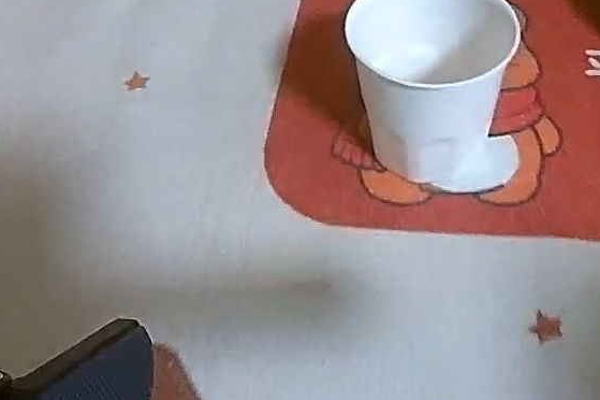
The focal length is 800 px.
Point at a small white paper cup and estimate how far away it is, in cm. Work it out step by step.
Position in the image: (434, 41)
Edges: (359, 82), (500, 82)
Size in pixels = 500 - 359 = 141 px
Actual size ≈ 5.1 cm
Distance = focal length · actual size / size in pixels = 800 · 5.1 / 141 = 28.9 cm
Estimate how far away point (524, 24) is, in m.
0.399
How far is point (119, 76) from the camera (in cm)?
36.4
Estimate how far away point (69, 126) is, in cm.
34.2
